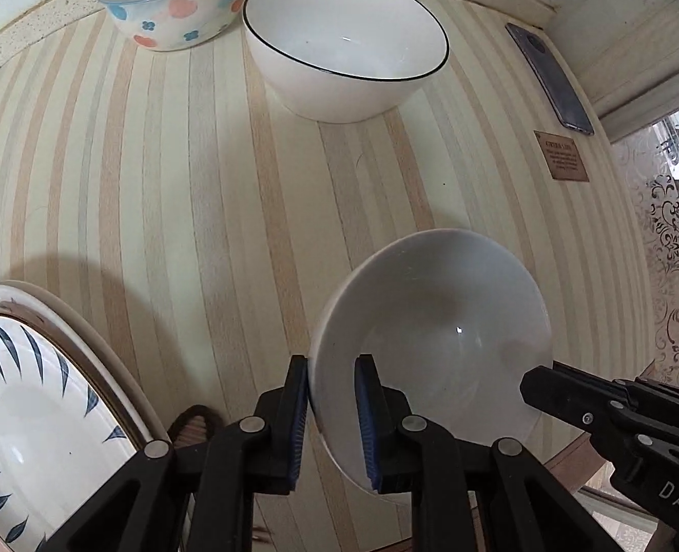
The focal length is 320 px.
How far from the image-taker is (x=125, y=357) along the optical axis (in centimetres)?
13.4

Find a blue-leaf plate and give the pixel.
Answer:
(19,420)

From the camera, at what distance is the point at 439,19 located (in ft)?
0.72

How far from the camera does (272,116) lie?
16.9cm

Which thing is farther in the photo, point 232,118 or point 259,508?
point 232,118

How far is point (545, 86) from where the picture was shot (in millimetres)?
237

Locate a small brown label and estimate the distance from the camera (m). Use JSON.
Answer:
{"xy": [561, 155], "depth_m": 0.226}

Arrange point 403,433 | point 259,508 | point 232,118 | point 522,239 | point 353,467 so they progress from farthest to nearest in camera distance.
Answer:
point 522,239 → point 232,118 → point 259,508 → point 353,467 → point 403,433

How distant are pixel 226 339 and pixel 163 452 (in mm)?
89

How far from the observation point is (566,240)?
0.694 ft

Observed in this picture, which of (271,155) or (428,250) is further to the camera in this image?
(271,155)

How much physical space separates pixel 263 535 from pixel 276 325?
5.14 inches

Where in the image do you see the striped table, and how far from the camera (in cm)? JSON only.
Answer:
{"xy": [173, 220], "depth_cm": 14.9}

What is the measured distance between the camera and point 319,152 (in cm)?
17.2

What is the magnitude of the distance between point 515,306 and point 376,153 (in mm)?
118

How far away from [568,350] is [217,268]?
0.853ft

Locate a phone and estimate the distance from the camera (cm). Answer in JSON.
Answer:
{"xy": [550, 81], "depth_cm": 24.3}

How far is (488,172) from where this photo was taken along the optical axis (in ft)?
0.65

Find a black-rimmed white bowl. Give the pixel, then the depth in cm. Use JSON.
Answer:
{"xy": [343, 45], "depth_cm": 18.8}

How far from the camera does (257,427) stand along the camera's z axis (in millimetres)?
74

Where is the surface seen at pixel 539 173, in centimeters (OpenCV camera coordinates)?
(16.7, -8.5, 21.4)

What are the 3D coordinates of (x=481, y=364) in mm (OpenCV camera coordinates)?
(74, 46, 147)

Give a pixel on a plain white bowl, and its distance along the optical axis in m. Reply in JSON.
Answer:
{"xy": [435, 338], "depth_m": 0.151}
